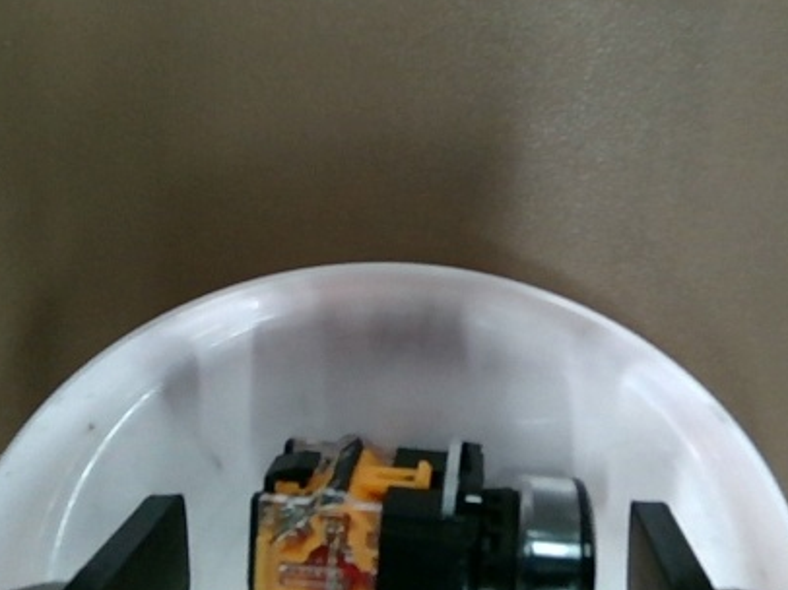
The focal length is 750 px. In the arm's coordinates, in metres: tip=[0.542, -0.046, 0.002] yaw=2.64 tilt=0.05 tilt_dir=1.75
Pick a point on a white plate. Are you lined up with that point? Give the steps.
White plate: pixel (389, 354)
Spot straight below the gripper: (415, 519)
Error right in the picture ≈ -0.005 m
Error up in the picture ≈ 0.037 m
Picture right, in the arm's axes = (cos(yaw), sin(yaw)) = (cos(2.64), sin(2.64)) = (-0.877, 0.481)
Picture up, in the arm's axes = (-sin(yaw), cos(yaw)) = (-0.481, -0.877)
Move = error right × picture right + error up × picture up = -0.005 × (-0.877, 0.481) + 0.037 × (-0.481, -0.877) = (-0.013, -0.035) m
Goal = tip + move = (0.542, -0.046) + (-0.013, -0.035) = (0.529, -0.081) m
Length of the move = √((-0.013)² + (-0.035)²) = 0.037 m
Lined up (within 0.02 m)? 0.037 ≥ 0.02, so no
